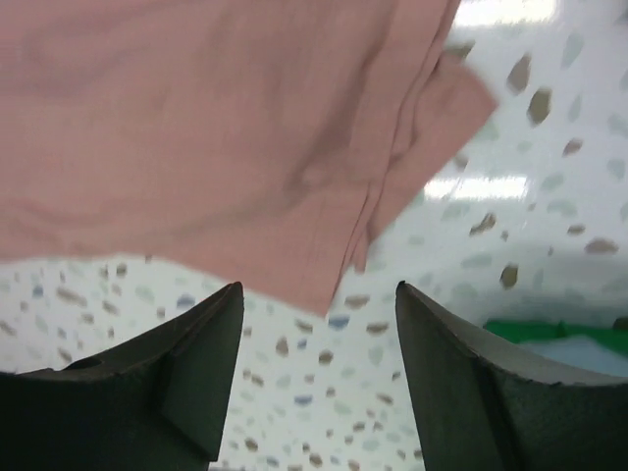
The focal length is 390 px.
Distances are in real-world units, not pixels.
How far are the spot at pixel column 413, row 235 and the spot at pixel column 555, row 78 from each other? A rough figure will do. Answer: 5 inches
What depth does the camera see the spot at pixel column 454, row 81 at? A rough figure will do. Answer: 9 inches
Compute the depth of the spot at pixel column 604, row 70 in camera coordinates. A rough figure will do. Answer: 8 inches
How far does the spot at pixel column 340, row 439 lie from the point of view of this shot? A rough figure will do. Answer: 15 inches
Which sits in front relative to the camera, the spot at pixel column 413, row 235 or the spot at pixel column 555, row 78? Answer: the spot at pixel column 555, row 78
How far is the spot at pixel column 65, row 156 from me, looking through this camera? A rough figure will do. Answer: 11 inches
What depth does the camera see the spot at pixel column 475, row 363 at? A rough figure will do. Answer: 3 inches
